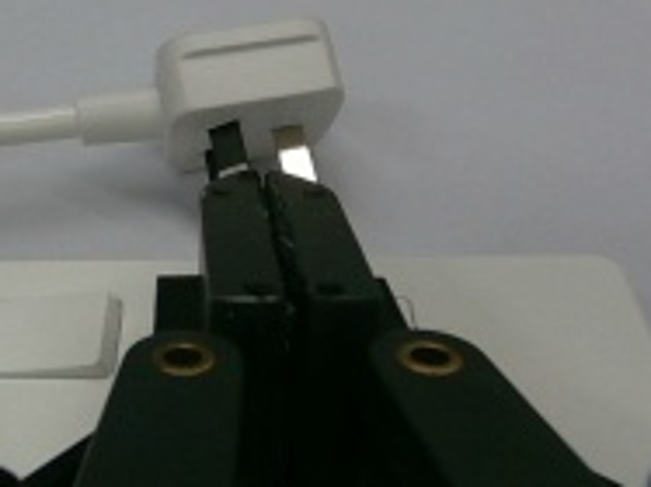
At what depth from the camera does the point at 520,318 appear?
118mm

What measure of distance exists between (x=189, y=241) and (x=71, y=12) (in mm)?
98

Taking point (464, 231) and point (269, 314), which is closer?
point (269, 314)

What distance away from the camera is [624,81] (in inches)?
7.82

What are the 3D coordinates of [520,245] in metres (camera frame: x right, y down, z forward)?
(0.038, 0.000, 0.161)

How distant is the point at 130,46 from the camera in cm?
19.9

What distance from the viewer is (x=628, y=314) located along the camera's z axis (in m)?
0.12

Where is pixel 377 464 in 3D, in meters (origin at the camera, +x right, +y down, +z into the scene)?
(0.004, 0.020, 0.072)

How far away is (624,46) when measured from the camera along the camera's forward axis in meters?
0.21

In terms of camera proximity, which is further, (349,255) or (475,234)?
(475,234)

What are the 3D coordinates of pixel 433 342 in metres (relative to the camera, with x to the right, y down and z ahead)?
(0.010, 0.009, 0.074)

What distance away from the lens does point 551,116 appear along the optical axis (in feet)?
0.62

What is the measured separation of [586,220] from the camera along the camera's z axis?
0.548 feet

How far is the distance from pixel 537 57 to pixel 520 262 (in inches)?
3.79

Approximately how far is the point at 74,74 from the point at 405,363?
151 millimetres

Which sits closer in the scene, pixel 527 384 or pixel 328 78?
pixel 527 384

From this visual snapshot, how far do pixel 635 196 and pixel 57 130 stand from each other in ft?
0.40

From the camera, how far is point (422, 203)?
167mm

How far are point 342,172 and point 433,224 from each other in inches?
0.92

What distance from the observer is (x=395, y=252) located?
0.16 m

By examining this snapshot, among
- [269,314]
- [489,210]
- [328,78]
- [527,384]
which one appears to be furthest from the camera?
[489,210]

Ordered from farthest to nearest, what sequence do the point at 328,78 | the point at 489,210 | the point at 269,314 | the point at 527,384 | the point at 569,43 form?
the point at 569,43, the point at 489,210, the point at 328,78, the point at 527,384, the point at 269,314

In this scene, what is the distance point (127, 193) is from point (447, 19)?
104 millimetres
